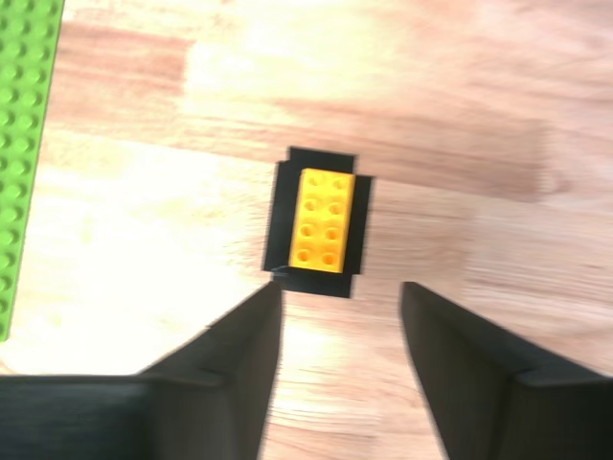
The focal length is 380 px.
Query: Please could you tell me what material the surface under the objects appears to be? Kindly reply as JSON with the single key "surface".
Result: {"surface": "wood"}
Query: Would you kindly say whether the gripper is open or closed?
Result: Open
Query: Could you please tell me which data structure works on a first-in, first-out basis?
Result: A queue
Query: From the camera, how far is the yellow brick located at (323, 218), in millimetres? Answer in JSON.
Result: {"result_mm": 251}
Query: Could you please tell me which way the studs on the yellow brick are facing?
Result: Up, towards the camera
